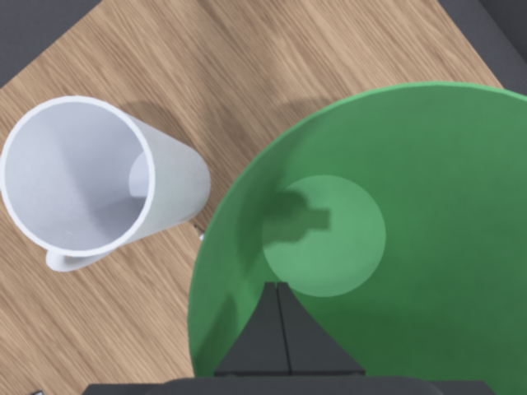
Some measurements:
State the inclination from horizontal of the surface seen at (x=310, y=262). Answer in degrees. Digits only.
0
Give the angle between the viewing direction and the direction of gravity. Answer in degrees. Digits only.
3
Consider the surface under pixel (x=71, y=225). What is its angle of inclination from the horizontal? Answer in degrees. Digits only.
89
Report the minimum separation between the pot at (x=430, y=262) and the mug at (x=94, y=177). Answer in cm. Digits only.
4.3
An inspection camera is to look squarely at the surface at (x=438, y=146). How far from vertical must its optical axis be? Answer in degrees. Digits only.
87
